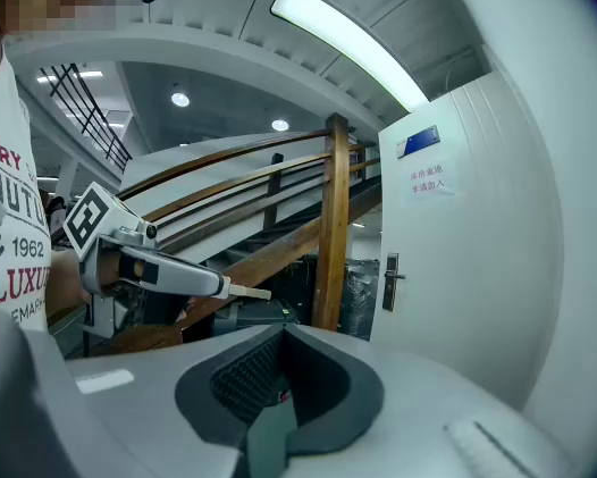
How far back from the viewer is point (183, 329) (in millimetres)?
933

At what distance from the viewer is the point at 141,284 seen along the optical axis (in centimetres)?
11.5

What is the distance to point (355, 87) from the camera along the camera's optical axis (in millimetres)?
1325

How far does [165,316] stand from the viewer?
0.142m

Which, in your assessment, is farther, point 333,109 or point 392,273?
point 333,109

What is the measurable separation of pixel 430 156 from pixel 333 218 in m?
0.759

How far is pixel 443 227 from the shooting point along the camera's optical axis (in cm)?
70.9

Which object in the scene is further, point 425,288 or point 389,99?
point 389,99

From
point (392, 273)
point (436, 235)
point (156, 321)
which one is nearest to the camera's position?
point (156, 321)

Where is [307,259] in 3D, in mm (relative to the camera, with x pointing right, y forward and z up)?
(87, 1730, -208)

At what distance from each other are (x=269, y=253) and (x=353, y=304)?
0.997 metres

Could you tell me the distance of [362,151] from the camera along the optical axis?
172.0 cm

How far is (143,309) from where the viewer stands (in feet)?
0.427

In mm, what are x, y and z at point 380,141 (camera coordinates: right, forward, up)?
(611, 1113, 720)

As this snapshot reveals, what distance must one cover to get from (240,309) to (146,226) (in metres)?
1.031

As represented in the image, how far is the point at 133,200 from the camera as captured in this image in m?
1.433

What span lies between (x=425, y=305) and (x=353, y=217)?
106.2 cm

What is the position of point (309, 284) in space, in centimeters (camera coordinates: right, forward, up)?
(11.1, 171.1, -46.3)

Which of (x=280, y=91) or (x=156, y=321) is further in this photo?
(x=280, y=91)

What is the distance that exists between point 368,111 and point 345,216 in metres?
1.250

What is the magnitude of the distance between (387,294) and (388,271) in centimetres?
13.8

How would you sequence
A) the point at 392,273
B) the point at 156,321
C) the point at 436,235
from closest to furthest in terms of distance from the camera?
1. the point at 156,321
2. the point at 436,235
3. the point at 392,273

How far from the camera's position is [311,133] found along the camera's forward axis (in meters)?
1.294
